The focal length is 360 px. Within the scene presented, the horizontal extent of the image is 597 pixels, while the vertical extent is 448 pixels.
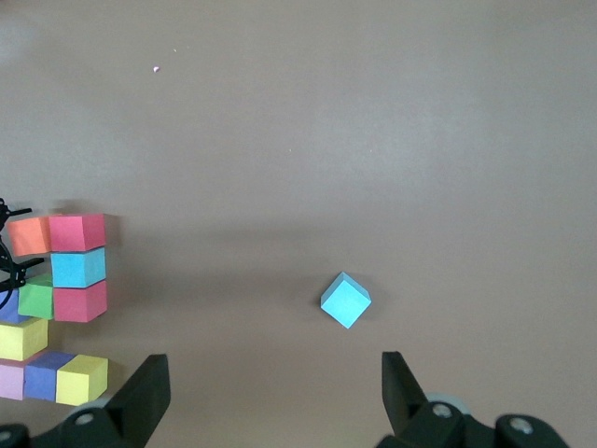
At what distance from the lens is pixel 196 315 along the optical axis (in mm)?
671

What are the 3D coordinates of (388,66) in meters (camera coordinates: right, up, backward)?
(0.145, 0.263, -0.594)

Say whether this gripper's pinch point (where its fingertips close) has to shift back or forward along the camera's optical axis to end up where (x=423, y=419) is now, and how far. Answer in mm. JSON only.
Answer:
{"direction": "back", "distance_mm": 62}

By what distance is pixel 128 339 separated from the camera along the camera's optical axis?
2.258 feet

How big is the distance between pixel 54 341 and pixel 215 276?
356mm

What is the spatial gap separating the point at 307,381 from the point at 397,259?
0.928 ft

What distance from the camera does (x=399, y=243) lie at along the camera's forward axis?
24.71 inches

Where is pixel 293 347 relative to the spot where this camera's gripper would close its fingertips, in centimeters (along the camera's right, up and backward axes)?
(-0.3, -16.5, -50.1)

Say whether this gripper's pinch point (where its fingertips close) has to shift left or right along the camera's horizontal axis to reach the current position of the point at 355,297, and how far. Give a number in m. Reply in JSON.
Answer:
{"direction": "right", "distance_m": 0.100}

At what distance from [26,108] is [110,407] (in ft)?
2.435

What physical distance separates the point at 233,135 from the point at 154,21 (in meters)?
0.235

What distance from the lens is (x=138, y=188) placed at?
0.651 metres

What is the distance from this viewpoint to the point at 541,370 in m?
0.636

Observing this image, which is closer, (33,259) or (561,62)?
(561,62)

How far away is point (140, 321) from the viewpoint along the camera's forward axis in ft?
2.237

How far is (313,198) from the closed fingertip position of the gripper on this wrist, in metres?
0.479

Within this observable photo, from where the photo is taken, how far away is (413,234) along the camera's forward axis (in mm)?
624

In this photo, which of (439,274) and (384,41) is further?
(439,274)

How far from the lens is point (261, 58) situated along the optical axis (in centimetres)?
60.7

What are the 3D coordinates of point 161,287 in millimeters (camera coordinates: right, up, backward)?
(-259, -115, -670)

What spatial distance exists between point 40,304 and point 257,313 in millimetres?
379

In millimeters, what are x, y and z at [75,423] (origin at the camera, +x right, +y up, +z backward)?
(-63, -55, -100)

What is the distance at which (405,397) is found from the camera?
0.116m

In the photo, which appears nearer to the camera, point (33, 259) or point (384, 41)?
point (384, 41)

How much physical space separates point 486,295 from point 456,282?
2.25 inches
